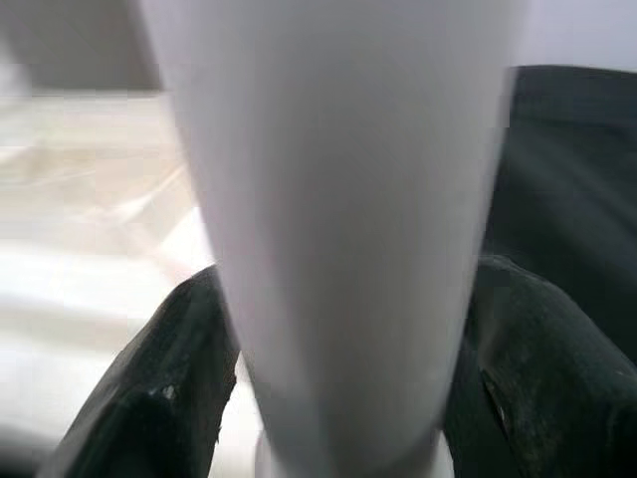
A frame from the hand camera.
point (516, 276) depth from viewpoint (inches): 3
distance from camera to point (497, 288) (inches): 3
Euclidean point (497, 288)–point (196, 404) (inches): 2
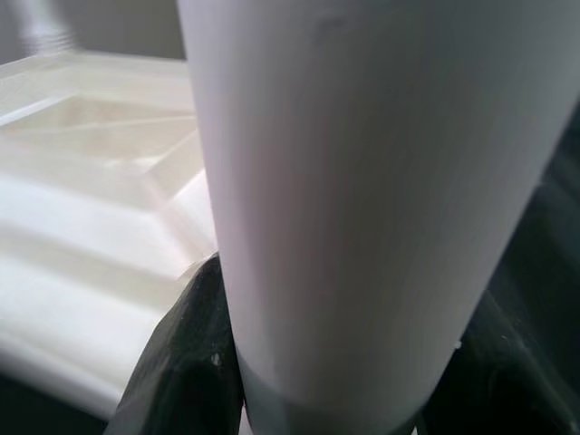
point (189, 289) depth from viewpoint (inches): 3
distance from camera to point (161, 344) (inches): 2
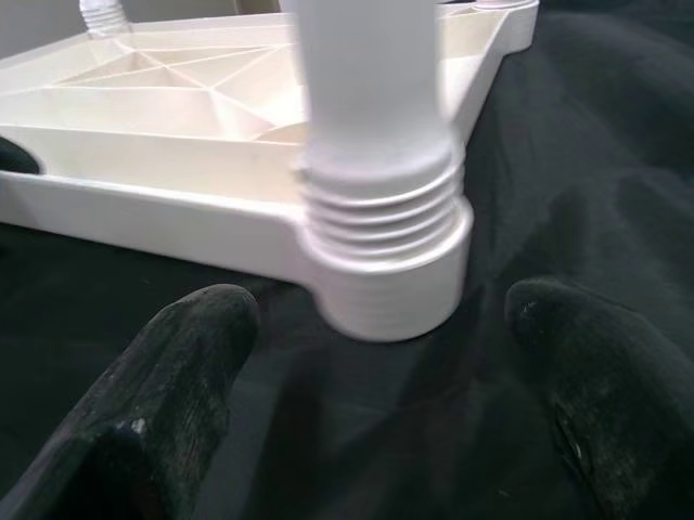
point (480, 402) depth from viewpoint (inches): 4
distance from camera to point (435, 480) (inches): 4
